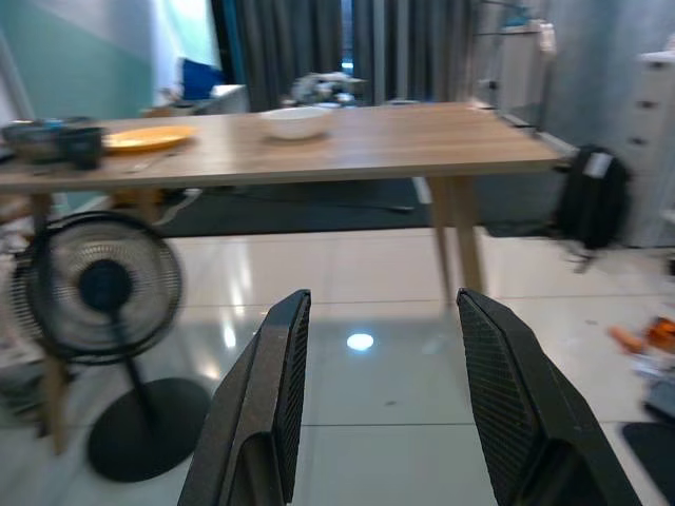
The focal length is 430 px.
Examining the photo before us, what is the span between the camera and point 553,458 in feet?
0.212

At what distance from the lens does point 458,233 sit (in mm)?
778

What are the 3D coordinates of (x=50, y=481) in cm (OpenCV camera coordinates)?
(-61.8, 50.4, 91.0)

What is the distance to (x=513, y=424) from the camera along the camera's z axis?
74 millimetres

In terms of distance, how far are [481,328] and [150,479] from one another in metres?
1.025

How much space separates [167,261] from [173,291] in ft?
0.203

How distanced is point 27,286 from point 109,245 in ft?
0.519

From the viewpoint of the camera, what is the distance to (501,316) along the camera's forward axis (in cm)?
9.0

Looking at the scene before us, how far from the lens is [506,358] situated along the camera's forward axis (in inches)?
3.06

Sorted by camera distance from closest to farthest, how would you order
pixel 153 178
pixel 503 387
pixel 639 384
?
pixel 503 387 < pixel 153 178 < pixel 639 384

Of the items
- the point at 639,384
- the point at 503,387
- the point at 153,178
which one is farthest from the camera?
the point at 639,384

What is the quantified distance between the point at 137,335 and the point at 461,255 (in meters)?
0.654

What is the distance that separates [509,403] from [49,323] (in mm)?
959

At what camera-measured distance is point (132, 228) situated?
858mm

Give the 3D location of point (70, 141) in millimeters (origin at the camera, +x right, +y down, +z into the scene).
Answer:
(-464, -181, 734)

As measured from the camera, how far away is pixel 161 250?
0.868 metres

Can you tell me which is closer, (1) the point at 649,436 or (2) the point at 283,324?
(2) the point at 283,324

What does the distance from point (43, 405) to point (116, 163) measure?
0.760m

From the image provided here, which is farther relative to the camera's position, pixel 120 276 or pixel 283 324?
pixel 120 276

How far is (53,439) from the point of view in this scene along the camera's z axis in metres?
0.958

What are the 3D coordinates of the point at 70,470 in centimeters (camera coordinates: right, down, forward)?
(-58.7, 49.1, 92.7)

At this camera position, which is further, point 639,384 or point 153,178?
point 639,384

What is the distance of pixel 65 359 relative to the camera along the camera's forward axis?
2.692ft
